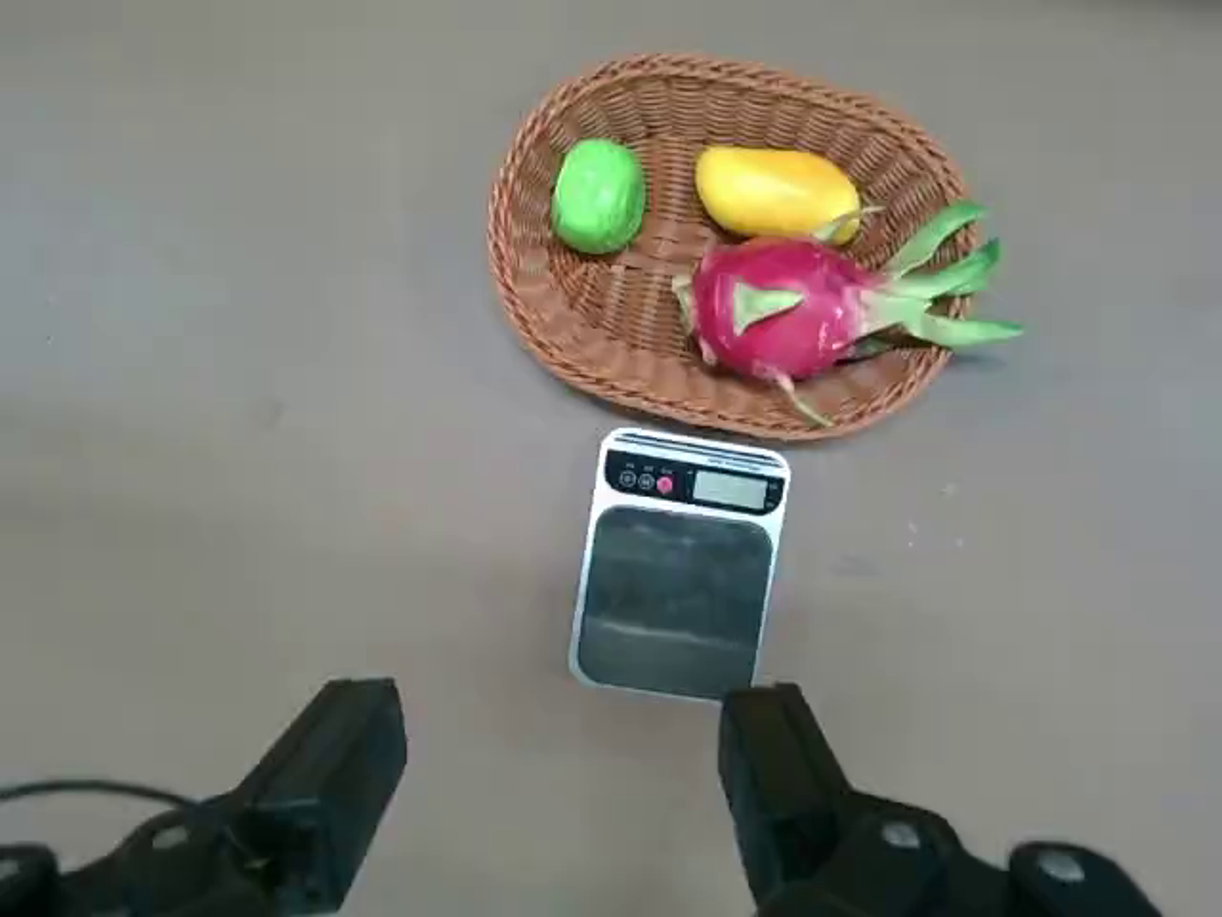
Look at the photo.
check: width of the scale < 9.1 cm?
no
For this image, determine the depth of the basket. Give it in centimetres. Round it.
Relative to the camera, the basket sits at a depth of 58 cm.
